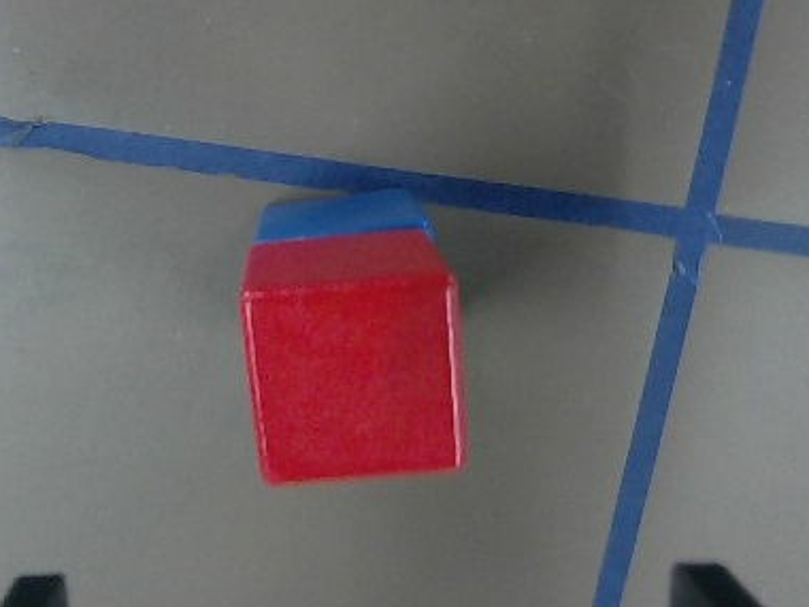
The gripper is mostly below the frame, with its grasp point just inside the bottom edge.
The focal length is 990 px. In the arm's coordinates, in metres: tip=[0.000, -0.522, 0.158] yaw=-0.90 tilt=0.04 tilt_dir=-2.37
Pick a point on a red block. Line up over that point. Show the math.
Red block: at (350, 314)
Spot straight below the gripper: (342, 440)
Error right in the image ≈ 0.003 m
Error up in the image ≈ 0.031 m
Image right, in the arm's axes = (cos(yaw), sin(yaw)) = (cos(-0.90), sin(-0.90)) = (0.622, -0.783)
Image up, in the arm's axes = (-sin(yaw), cos(yaw)) = (0.783, 0.622)
Move = error right × image right + error up × image up = 0.003 × (0.622, -0.783) + 0.031 × (0.783, 0.622) = (0.026, 0.017) m
New position = tip + move = (0.000, -0.522) + (0.026, 0.017) = (0.026, -0.505) m
Distance to move = √(0.026² + 0.017²) = 0.031 m
Lined up before moving (within 0.02 m)? 0.031 ≥ 0.02, so no
